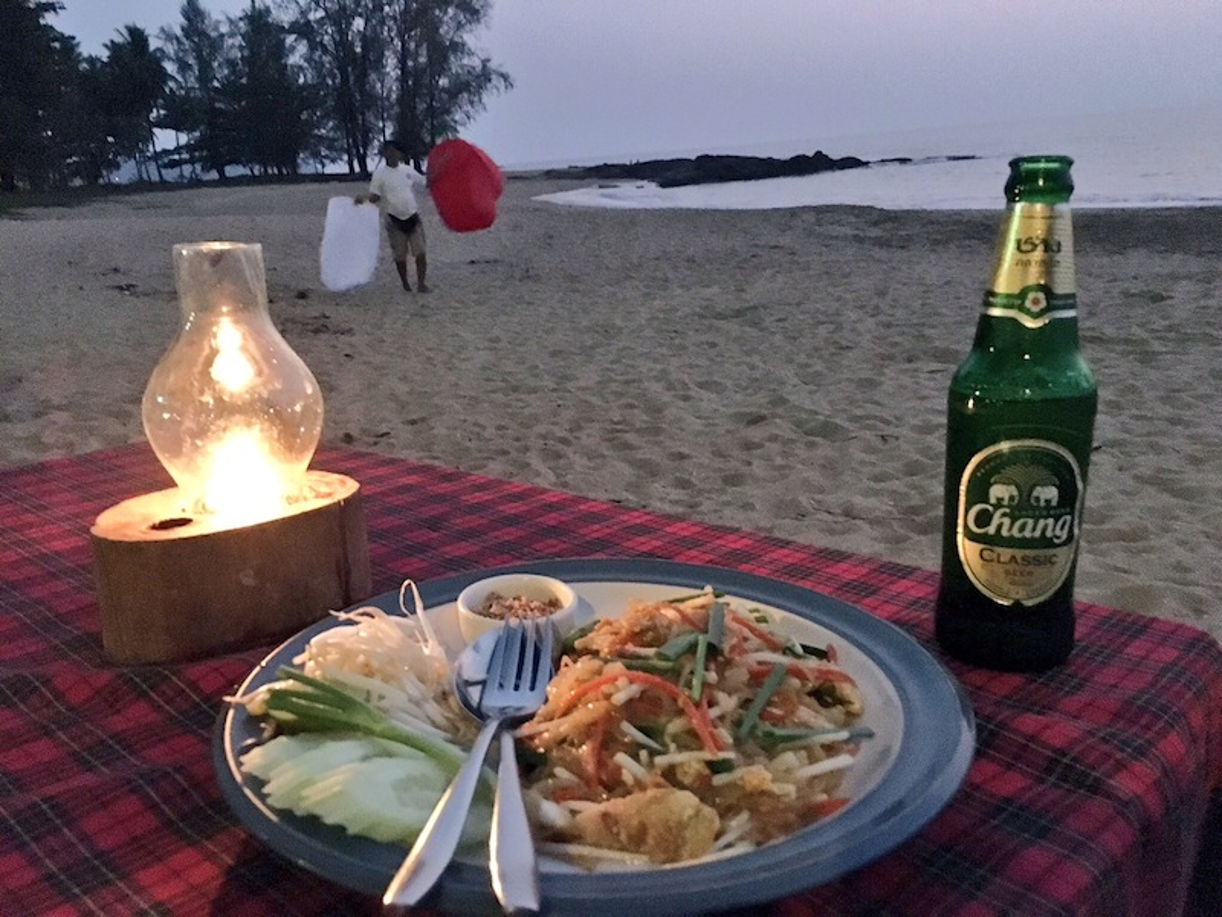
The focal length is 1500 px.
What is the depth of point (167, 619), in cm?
67.7
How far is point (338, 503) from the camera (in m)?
0.716
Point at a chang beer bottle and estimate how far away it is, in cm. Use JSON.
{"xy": [1019, 440], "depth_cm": 58.0}
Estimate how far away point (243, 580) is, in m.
0.686
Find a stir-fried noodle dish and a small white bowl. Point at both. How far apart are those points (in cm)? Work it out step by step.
Stir-fried noodle dish: pixel (591, 748), depth ≈ 52.9 cm
Small white bowl: pixel (510, 592), depth ≈ 68.5 cm
Difference across the image ≈ 5.7 cm
Depth difference = 68.5 - 52.9 = 15.6 cm
Distance = √(difference across the image² + depth difference²) = √(5.7² + 15.6²) = 16.6 cm
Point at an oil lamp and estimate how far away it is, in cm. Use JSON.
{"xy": [228, 486], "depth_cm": 73.0}
